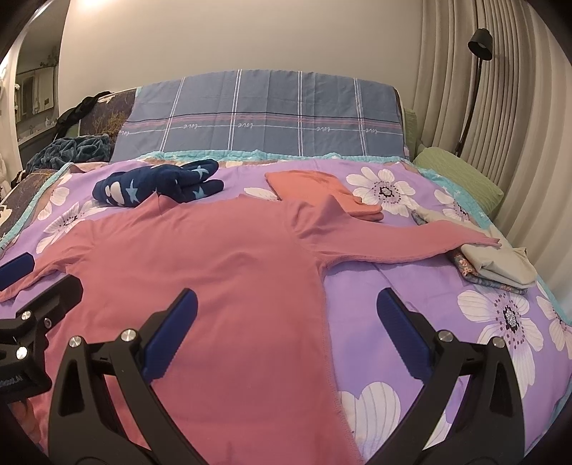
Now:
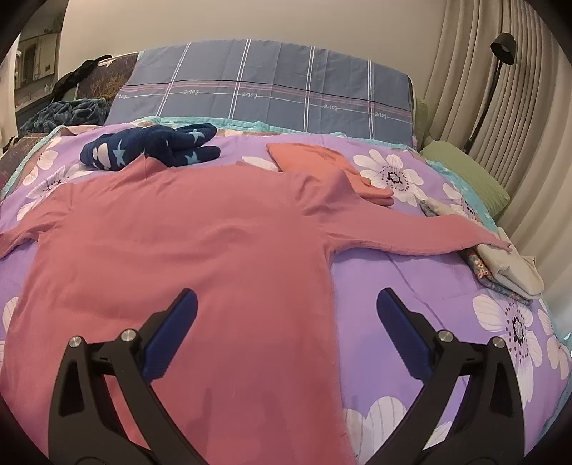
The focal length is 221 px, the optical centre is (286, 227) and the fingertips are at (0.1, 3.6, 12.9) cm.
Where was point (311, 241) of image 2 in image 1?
[306, 260]
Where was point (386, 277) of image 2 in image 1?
[374, 284]
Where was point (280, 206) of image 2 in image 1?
[279, 233]
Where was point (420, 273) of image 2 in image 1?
[405, 278]
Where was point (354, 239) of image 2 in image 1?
[342, 255]
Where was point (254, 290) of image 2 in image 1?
[260, 304]
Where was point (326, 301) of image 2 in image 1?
[319, 309]
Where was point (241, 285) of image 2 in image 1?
[250, 301]
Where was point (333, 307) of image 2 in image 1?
[326, 312]
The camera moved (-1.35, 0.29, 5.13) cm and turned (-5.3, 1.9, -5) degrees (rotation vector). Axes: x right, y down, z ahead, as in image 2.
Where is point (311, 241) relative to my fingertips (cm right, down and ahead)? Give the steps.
In image 1: (306, 260)
Lens distortion: small
Without the rotation = (306, 260) rotated by (5.3, -1.9, 5) degrees = (296, 241)
Parallax in x = 296 - 311 = -15 px
Pixels from centre = 296 - 286 = 10 px
Depth = (focal length · move right - pixels from centre · move ahead) / parallax = (221 · (-1.35) - 10 · 5.13) / (-15) = (-298.35 - 51.3) / (-15) = -349.65 / (-15) = 23.3 cm
Right of the camera = (x - centre x) · depth / focal length = (311 - 286) · 23.3 / 221 = 2.6 cm
Down from the camera = (y - centre y) · depth / focal length = (241 - 227) · 23.3 / 221 = 1.5 cm
Offset = (right, down, depth) - fingertips = (2.6, 1.5, 23.3) - (0.1, 3.6, 12.9) = (2.5, -2.1, 10.4) cm
Is that point where the fingertips would close? no
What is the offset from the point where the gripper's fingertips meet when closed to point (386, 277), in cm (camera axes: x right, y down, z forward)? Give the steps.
In image 1: (374, 284)
Lens distortion: too large to triangulate
Depth ≈ 22.3 cm
Right of the camera ≈ 11.1 cm
Down from the camera ≈ 5.6 cm
Offset = (right, down, depth) - fingertips = (11.1, 5.6, 22.3) - (0.1, 3.6, 12.9) = (11.0, 2.0, 9.4) cm
Is that point where the fingertips would close? no
